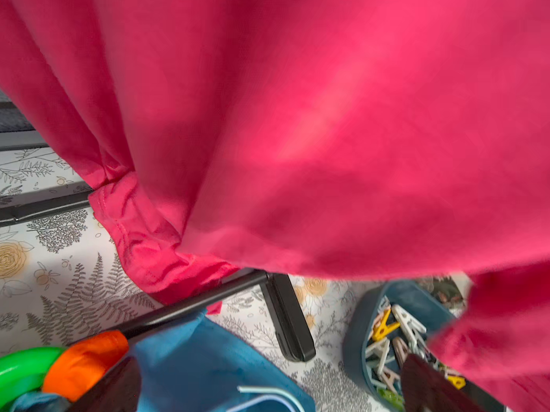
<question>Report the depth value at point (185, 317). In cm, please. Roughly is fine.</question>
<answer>31 centimetres.</answer>
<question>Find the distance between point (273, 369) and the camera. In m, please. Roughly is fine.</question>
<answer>0.35 metres.</answer>
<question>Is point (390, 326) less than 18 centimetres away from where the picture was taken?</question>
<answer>No.</answer>
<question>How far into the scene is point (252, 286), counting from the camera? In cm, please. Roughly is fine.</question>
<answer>35 centimetres.</answer>
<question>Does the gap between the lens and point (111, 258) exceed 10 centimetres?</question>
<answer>Yes.</answer>
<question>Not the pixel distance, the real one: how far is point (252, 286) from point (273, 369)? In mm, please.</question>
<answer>107 millimetres.</answer>
